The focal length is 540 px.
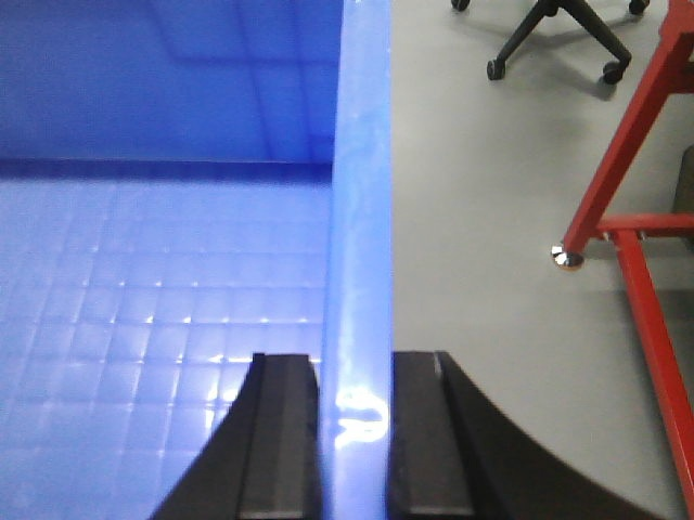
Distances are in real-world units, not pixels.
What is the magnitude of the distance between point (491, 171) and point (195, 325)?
4.822 feet

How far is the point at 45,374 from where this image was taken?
0.288 meters

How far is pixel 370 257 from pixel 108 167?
27.9cm

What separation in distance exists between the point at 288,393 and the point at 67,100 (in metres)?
0.281

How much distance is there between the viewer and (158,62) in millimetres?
275

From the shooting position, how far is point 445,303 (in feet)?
4.544

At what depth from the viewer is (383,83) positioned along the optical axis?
0.570 ft

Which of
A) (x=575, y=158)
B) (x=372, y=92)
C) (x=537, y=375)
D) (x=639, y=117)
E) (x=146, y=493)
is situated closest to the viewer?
(x=372, y=92)

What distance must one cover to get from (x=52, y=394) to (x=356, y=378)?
244mm

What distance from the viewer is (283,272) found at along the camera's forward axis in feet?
1.014

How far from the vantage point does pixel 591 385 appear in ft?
4.111

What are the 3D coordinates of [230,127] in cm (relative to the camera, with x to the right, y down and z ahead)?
(-6.8, -6.6, 31.1)

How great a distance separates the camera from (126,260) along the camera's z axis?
306 millimetres

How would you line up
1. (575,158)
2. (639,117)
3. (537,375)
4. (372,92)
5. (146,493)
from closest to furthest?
(372,92) → (146,493) → (639,117) → (537,375) → (575,158)

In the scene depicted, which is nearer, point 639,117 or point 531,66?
point 639,117

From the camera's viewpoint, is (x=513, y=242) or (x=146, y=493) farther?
(x=513, y=242)

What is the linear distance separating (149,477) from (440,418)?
20.9 centimetres

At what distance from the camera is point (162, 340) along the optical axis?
28.3 centimetres

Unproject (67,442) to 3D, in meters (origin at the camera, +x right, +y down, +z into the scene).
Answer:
(-0.139, 0.100, 0.267)

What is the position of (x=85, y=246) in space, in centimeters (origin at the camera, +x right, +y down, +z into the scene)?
(-15.6, 0.3, 32.0)

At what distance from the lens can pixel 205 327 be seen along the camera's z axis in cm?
28.7

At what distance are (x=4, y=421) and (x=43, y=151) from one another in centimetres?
19.4

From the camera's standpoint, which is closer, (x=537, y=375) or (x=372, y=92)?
(x=372, y=92)
